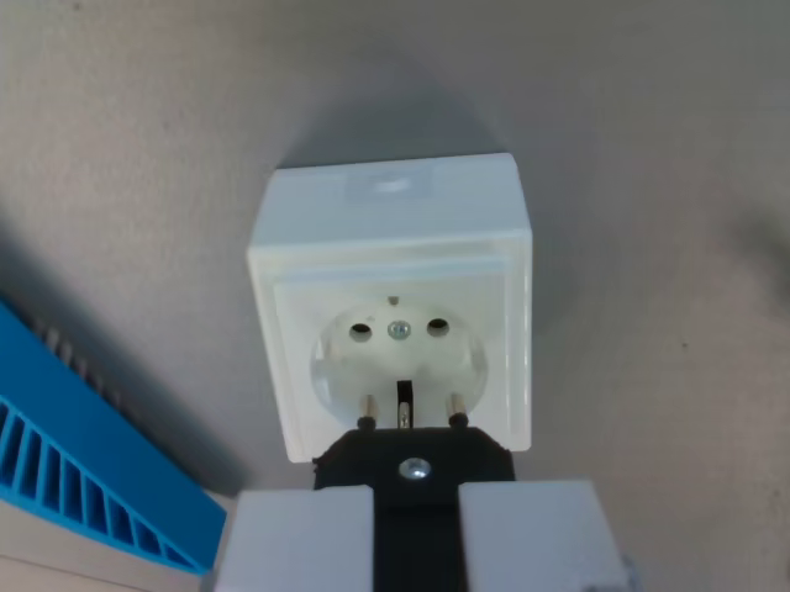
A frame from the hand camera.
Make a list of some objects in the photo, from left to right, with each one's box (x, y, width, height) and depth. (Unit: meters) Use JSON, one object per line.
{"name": "blue plastic crate", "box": [0, 303, 226, 271], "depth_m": 0.209}
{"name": "white power socket", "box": [248, 154, 284, 308], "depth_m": 0.159}

